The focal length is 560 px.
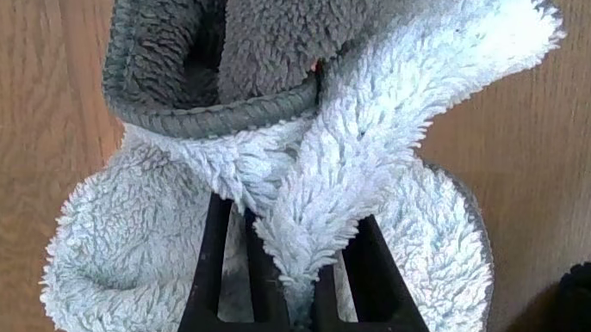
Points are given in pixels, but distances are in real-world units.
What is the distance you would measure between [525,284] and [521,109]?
0.182 metres

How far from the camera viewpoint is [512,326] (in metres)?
0.590

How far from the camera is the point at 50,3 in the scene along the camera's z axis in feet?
1.407

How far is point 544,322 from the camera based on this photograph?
58.9cm

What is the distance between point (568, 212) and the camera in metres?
0.541

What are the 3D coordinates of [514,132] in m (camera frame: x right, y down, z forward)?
(0.187, -0.028, 0.505)

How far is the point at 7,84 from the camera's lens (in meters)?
0.450

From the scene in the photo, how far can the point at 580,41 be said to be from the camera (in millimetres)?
481

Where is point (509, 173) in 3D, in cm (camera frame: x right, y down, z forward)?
(18.8, 0.7, 52.0)

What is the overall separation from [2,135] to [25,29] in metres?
0.098

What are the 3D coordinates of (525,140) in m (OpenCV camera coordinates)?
(0.197, -0.022, 0.509)

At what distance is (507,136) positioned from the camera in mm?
506

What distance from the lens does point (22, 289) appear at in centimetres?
53.2

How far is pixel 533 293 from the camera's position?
22.64 inches
